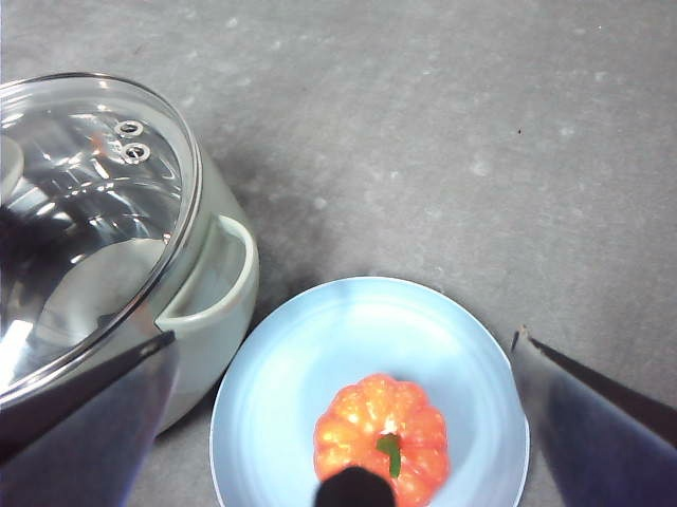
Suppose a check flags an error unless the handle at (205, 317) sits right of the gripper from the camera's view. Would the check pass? No.
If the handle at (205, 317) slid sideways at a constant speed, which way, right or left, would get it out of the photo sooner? Left.
